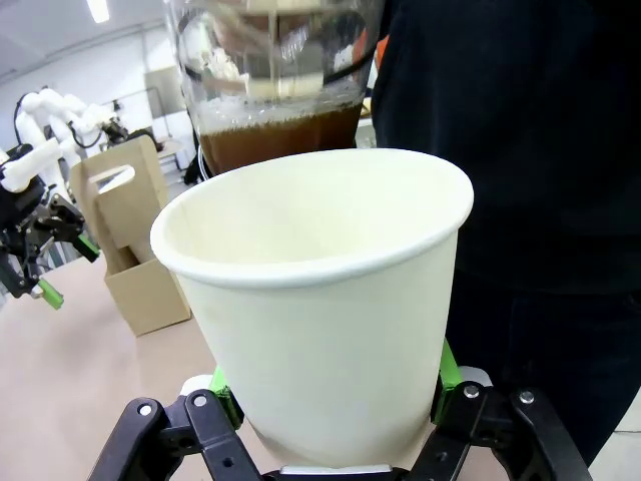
[INFO] estimated depth of point <65, 131>: 175 centimeters
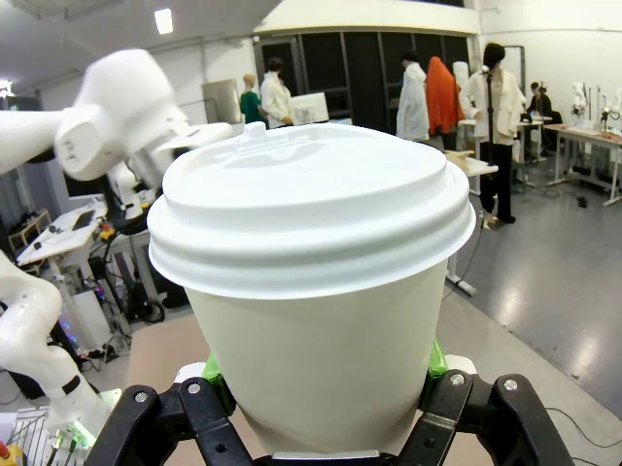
[INFO] estimated depth of point <583, 295>: 197 centimeters
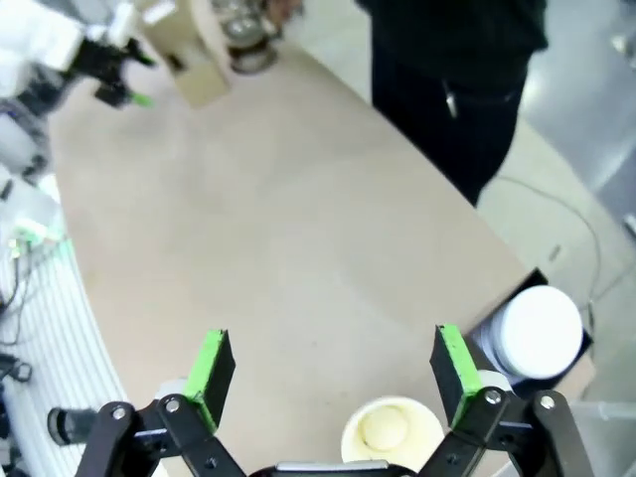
[INFO] estimated depth of point <6, 238>: 70 centimeters
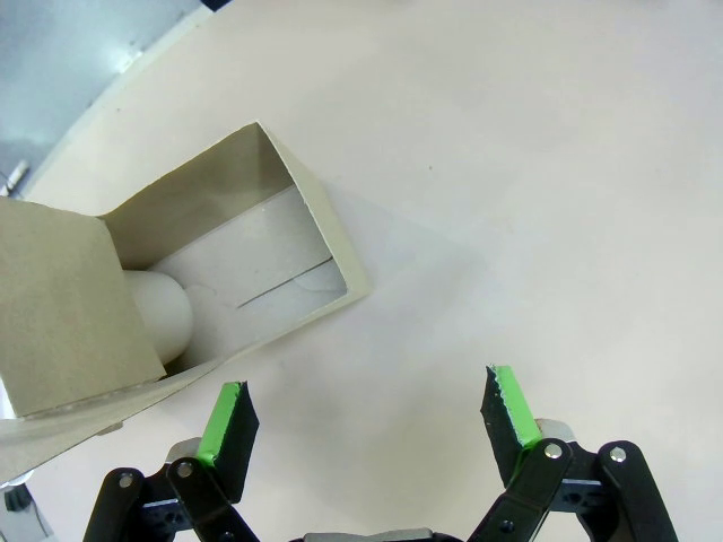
[INFO] estimated depth of point <342, 63>: 25 centimeters
